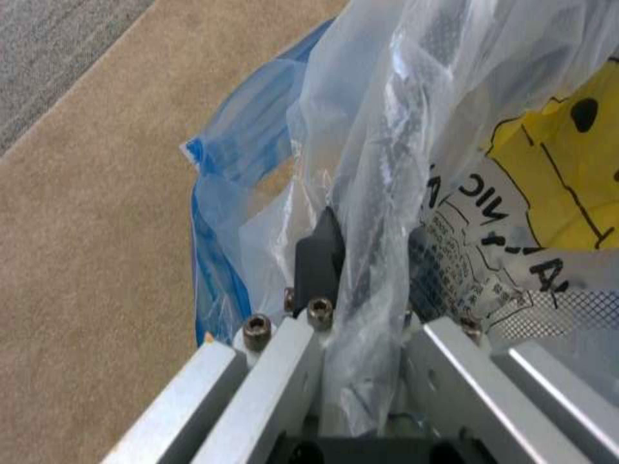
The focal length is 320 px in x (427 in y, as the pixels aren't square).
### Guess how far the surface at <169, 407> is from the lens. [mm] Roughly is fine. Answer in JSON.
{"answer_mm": 71}

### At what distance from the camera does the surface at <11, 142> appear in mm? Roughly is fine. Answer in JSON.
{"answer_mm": 468}

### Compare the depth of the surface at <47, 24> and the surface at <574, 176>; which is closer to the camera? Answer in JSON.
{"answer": "surface at <574, 176>"}

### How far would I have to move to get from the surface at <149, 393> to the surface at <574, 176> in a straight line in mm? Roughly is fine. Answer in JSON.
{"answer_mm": 459}

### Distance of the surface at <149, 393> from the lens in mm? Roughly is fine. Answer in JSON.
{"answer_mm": 403}

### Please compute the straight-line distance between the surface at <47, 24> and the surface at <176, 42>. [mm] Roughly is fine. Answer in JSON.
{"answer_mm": 217}

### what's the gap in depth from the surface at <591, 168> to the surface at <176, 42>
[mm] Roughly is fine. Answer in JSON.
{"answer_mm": 397}

